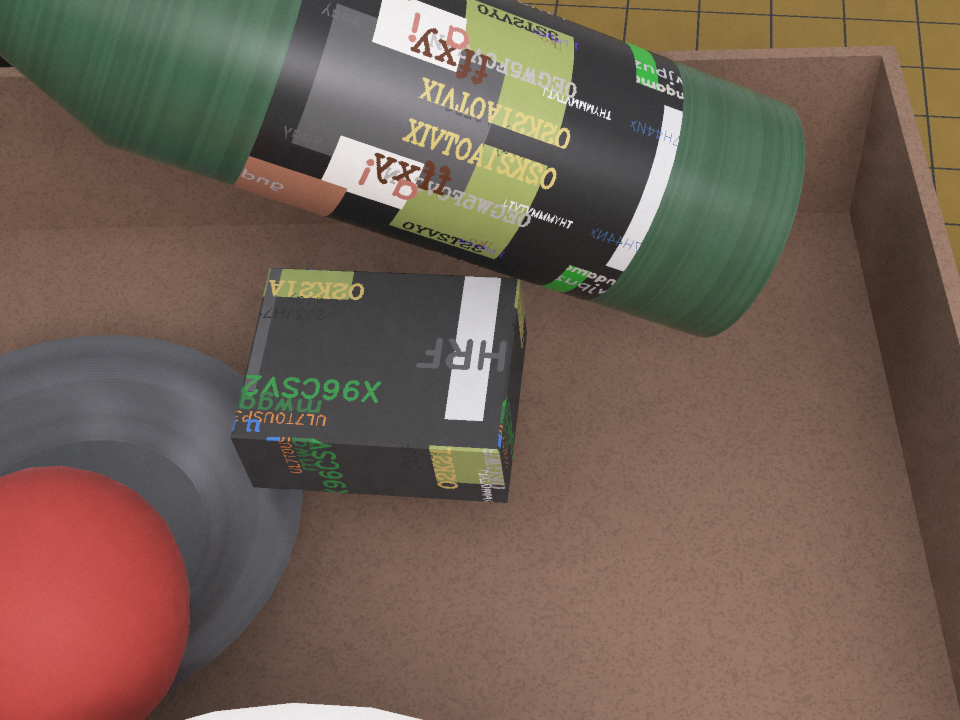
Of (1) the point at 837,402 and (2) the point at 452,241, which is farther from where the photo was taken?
(1) the point at 837,402

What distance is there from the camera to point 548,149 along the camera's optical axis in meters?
0.405

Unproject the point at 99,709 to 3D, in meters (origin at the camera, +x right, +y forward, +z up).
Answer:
(-0.092, 0.364, -0.085)

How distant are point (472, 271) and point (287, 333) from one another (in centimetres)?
11.0

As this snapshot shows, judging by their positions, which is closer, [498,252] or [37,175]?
[498,252]

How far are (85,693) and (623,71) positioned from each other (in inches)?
8.56

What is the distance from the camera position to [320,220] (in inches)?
22.01

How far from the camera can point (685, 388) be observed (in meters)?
0.502

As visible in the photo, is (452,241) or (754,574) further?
(754,574)

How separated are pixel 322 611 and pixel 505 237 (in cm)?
12.7

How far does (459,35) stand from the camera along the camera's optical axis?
399mm

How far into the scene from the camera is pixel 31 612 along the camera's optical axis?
0.353 meters

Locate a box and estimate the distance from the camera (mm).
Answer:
(383, 384), 436 mm

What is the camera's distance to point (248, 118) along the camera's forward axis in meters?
0.389

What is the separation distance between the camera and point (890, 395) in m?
0.496

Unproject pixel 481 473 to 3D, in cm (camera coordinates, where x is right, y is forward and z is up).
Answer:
(0.0, 43.3, -3.3)

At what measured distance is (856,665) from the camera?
0.432 metres

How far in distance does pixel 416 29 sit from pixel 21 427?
0.645 feet
